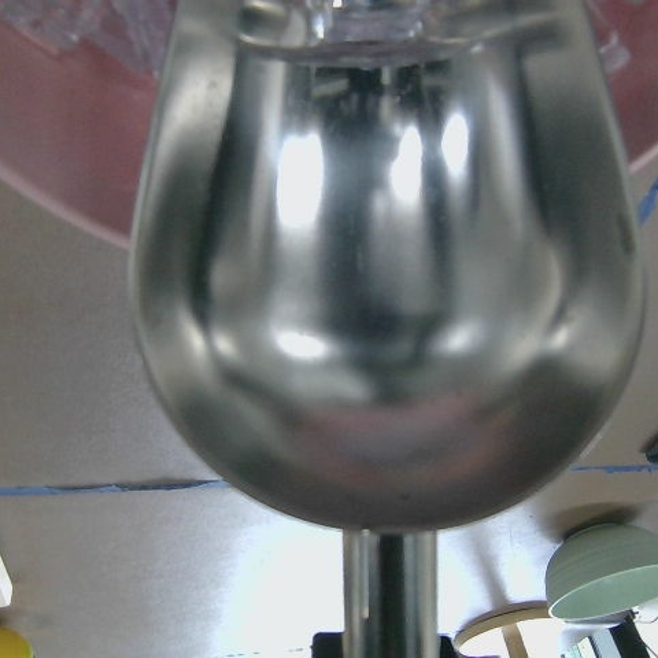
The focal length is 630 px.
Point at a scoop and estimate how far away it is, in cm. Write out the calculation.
Location: (387, 270)
Edge pixels: (132, 266), (640, 266)
Span in pixels = 640 - 132 = 508 px
Real span ≈ 9.2 cm
Depth = focal length · real span / span in pixels = 630 · 9.2 / 508 = 11.4 cm
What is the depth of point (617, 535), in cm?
58.3
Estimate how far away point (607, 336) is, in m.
0.110
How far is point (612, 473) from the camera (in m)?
0.534
